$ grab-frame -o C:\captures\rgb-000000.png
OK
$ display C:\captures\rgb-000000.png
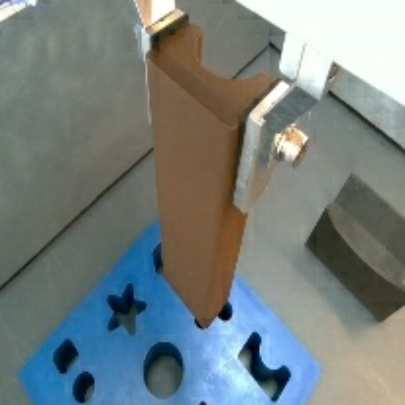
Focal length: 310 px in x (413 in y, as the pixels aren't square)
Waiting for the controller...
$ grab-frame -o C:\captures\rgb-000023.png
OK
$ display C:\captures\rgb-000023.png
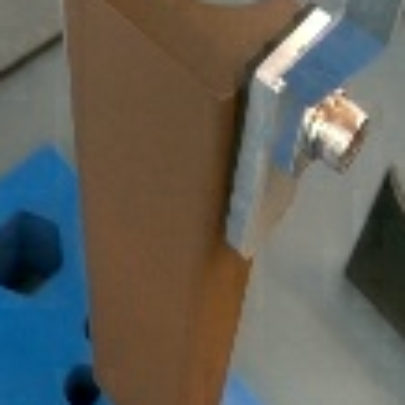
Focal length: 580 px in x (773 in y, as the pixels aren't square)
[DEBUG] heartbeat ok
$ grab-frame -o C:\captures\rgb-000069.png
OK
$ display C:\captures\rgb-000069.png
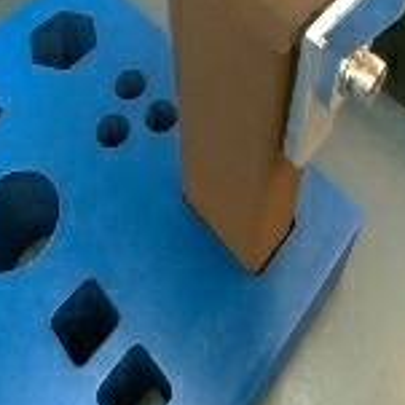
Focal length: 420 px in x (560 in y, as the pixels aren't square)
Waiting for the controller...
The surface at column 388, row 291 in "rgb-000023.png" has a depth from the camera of three hundred fifty-nine millimetres.
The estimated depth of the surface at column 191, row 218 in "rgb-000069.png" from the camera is two hundred one millimetres.
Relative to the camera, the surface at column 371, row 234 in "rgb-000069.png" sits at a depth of two hundred fifty millimetres.
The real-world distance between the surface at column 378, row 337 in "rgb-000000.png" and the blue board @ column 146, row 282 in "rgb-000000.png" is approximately two hundred ninety-eight millimetres.
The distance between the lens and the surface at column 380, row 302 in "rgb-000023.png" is three hundred sixty-eight millimetres.
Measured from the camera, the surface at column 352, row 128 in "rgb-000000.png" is five hundred fifty millimetres away.
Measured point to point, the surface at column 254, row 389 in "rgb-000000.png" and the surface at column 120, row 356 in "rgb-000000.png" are one hundred forty-two millimetres apart.
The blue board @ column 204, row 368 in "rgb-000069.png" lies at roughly one hundred seventy-two millimetres from the camera.
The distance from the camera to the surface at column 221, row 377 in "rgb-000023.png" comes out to two hundred eight millimetres.
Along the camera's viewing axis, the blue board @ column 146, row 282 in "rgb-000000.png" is three hundred fifty-six millimetres out.
